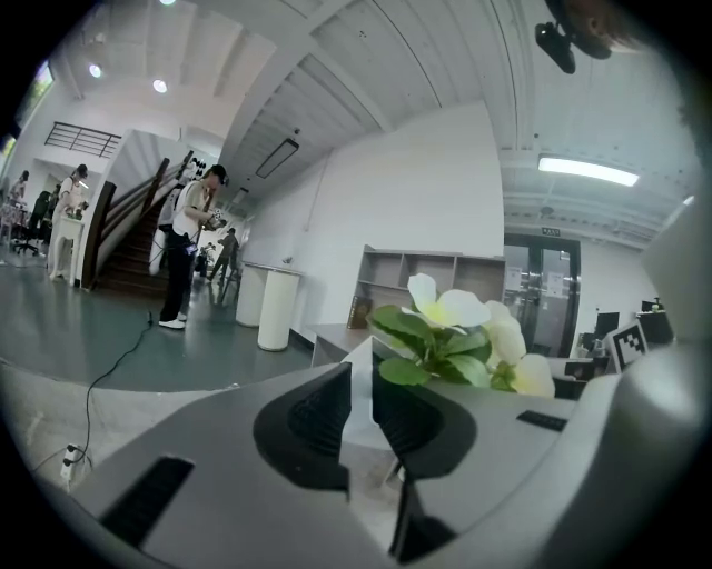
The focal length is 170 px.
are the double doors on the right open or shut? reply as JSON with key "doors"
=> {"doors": "shut"}
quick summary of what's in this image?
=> Fisheye view past a grey gripper with dark pads toward white and yellow flowers with green leaves, in a big white-walled room with a staircase and several people in the background.
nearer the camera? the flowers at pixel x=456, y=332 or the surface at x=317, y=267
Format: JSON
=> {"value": "flowers at pixel x=456, y=332"}
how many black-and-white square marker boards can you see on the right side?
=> just one
